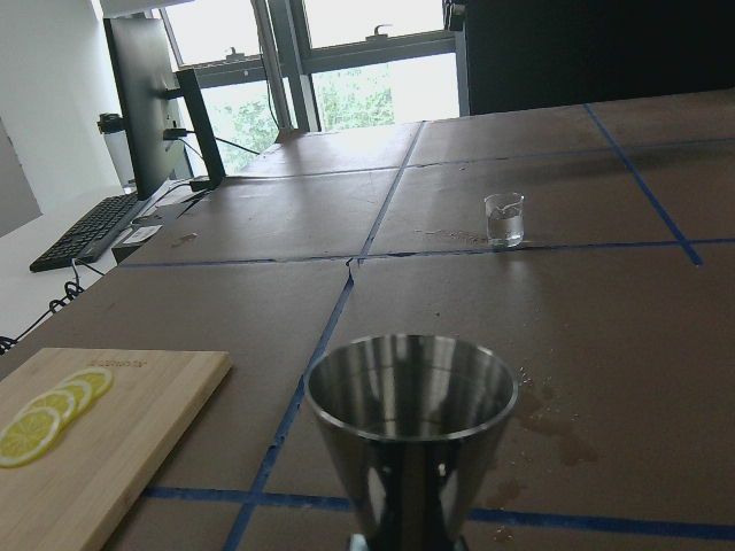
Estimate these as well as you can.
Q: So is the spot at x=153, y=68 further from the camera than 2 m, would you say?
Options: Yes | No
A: No
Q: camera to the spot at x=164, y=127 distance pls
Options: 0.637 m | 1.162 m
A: 1.162 m
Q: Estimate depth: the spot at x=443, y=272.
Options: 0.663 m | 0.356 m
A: 0.663 m
